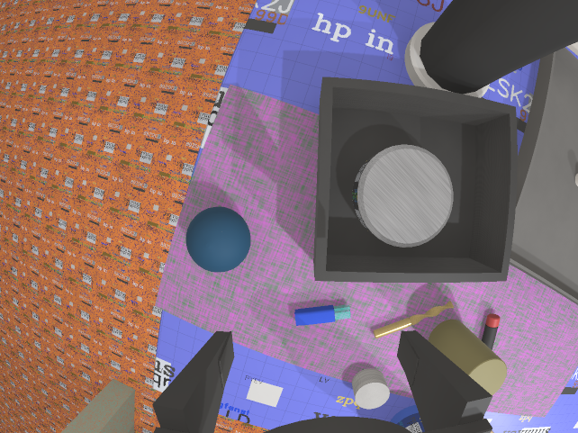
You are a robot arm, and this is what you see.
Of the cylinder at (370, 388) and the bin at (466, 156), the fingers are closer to the cylinder.
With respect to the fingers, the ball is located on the left.
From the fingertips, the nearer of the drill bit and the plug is the plug.
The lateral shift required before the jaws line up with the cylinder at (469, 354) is 14 cm right.
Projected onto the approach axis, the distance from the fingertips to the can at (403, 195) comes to 11 cm.
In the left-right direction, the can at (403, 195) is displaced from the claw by 7 cm right.
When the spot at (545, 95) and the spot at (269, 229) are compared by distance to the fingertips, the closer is the spot at (269, 229).
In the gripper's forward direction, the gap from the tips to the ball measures 9 cm.
